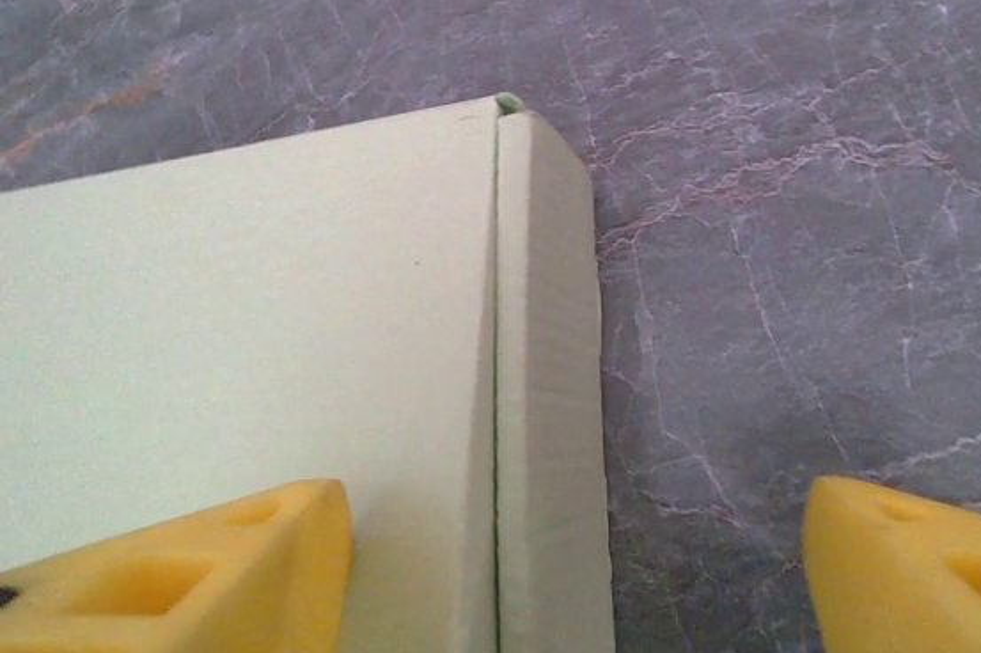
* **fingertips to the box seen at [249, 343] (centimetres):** 6.2
